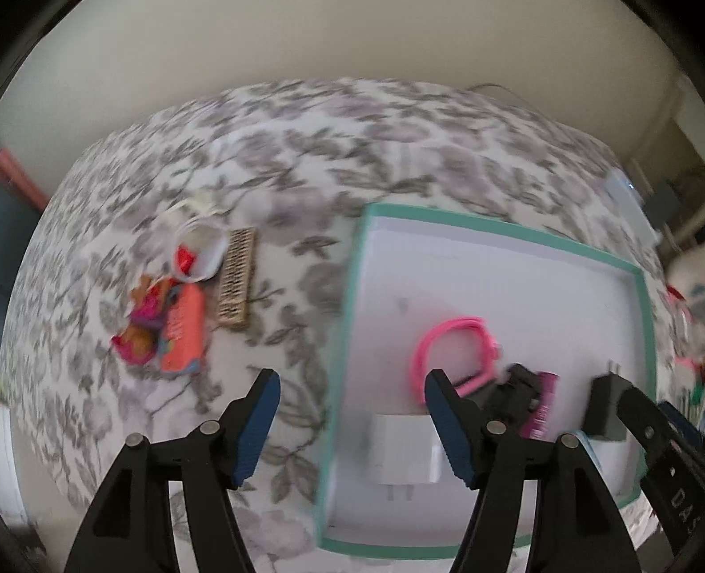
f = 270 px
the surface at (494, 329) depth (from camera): 178 millimetres
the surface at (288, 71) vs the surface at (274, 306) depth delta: 148 millimetres
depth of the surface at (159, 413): 166 millimetres
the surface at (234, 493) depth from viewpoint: 142 millimetres
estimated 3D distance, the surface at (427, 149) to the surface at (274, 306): 211 millimetres
